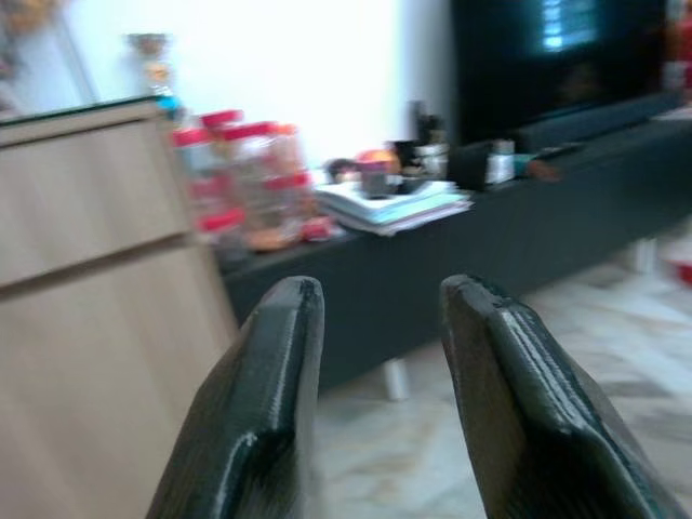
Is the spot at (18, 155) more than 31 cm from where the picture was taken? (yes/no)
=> Yes.
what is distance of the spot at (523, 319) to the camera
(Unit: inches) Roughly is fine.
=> ~3 in.
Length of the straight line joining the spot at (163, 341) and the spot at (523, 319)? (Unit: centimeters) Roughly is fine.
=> ~62 cm.
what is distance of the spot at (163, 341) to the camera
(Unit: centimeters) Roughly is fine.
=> ~62 cm.
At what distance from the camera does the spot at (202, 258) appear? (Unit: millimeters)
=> ~606 mm.
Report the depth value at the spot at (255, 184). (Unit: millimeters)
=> ~875 mm.
